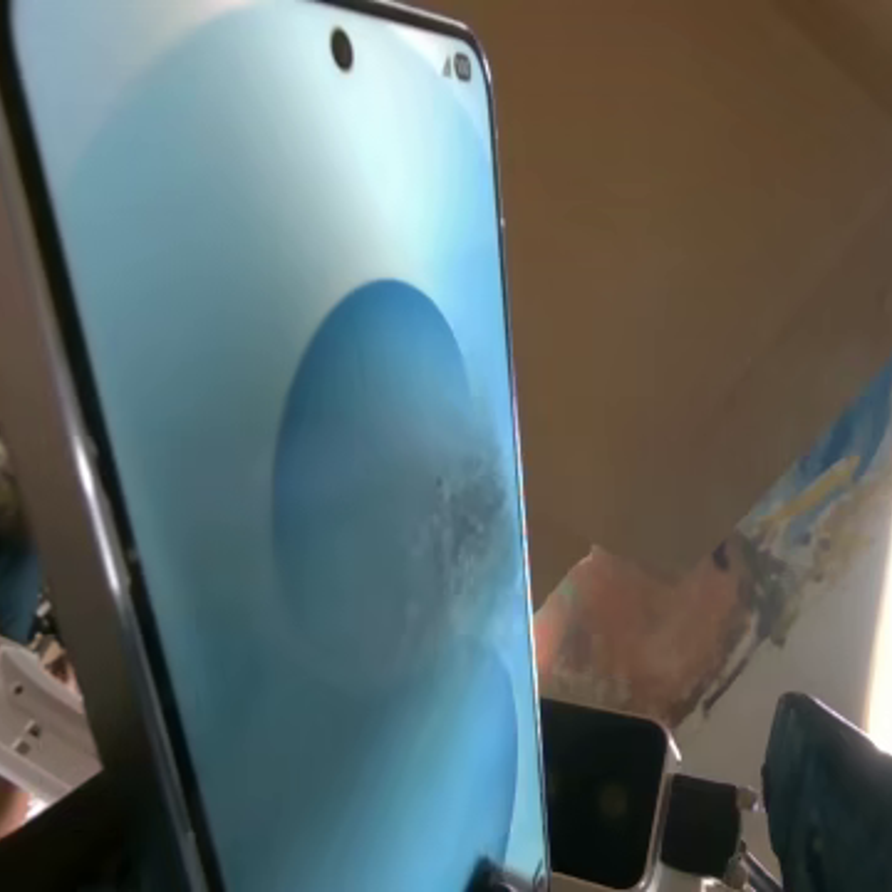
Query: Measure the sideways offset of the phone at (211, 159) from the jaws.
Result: The horizontal offset in the image from the tool tip to the phone at (211, 159) is 2.3 centimetres to the left.
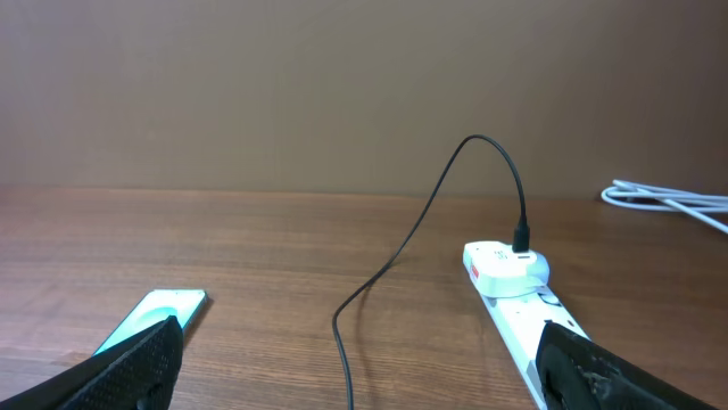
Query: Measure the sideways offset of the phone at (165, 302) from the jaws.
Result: The horizontal offset in the image from the tool tip to the phone at (165, 302) is 20.6 centimetres to the left.
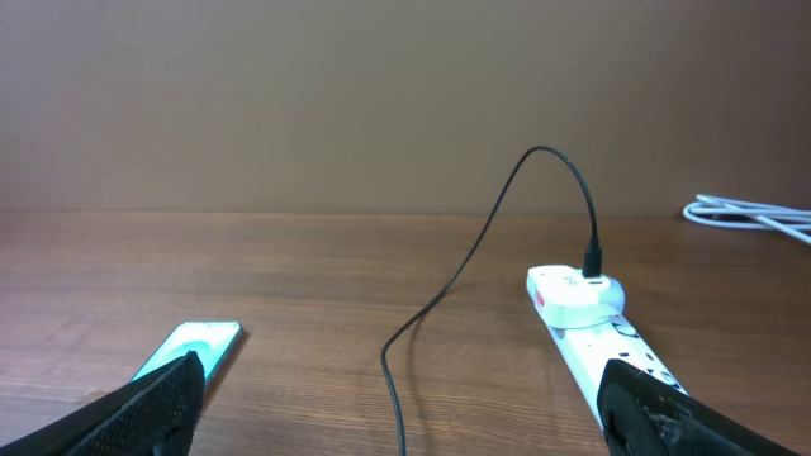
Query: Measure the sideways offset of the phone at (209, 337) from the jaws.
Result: The horizontal offset in the image from the tool tip to the phone at (209, 337) is 18.3 centimetres to the left.
